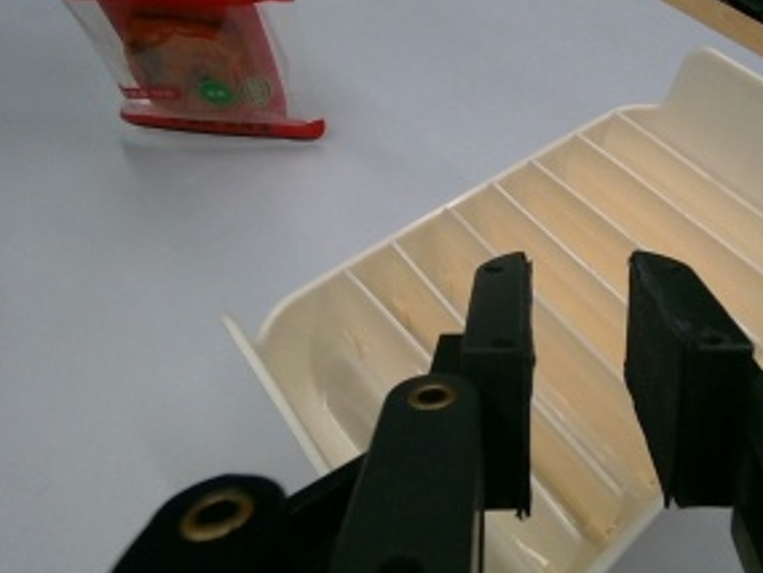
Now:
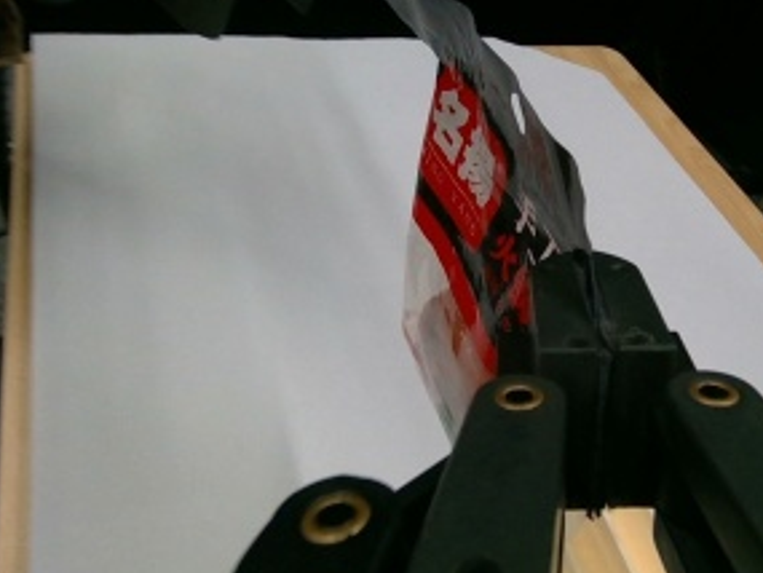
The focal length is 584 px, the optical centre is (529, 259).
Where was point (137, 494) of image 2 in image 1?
[34, 365]
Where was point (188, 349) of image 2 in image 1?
[49, 231]
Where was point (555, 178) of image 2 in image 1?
moved
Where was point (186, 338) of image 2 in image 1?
[42, 223]
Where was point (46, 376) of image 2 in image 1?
out of view
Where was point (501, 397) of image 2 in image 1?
on the gripper
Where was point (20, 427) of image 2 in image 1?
out of view
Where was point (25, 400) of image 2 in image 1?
out of view
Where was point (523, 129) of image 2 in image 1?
out of view
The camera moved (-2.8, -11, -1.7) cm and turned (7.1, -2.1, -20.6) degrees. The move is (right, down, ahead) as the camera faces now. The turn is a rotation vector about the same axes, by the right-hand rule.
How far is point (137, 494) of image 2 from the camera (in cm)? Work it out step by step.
Same point in image 1: (34, 365)
Lens distortion: small
Corrected for the turn = (34, 365) rotated by (-7.1, 2.1, 20.6) degrees = (46, 259)
Disparity in y = 259 - 494 = -235 px
Pixels from centre = 259 - 259 = 0 px
Depth = (focal length × move down - pixels from centre × move ahead) / disparity = (584 × (-11) - 0 × (-1.7)) / (-235) = (-6424 - 0) / (-235) = -6424 / (-235) = 27.3 cm
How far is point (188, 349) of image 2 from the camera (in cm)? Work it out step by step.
Same point in image 1: (49, 231)
Lens distortion: small
Corrected for the turn = (49, 231) rotated by (-7.1, 2.1, 20.6) degrees = (116, 145)
Disparity in y = 145 - 349 = -204 px
Pixels from centre = 145 - 259 = -114 px
Depth = (focal length × move down - pixels from centre × move ahead) / disparity = (584 × (-11) - (-114) × (-1.7)) / (-204) = (-6424 - 193.8) / (-204) = -6617.8 / (-204) = 32.4 cm
